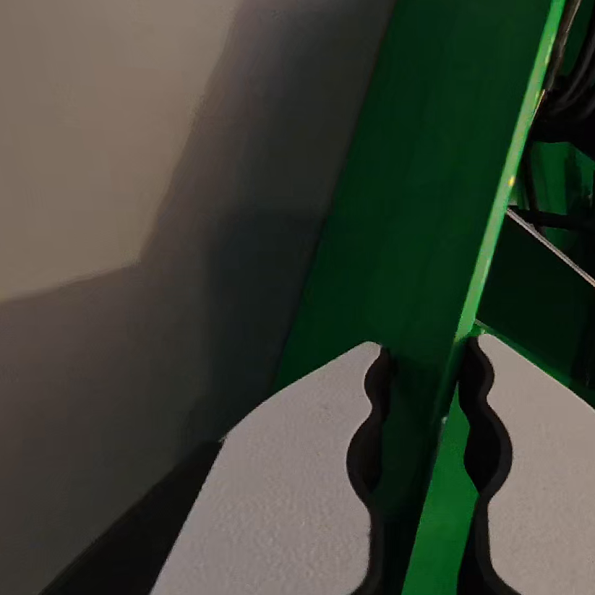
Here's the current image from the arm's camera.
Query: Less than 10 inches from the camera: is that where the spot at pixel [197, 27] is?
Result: yes
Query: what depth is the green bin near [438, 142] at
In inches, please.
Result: about 6.4 inches
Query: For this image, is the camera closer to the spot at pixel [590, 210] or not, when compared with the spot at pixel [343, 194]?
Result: no
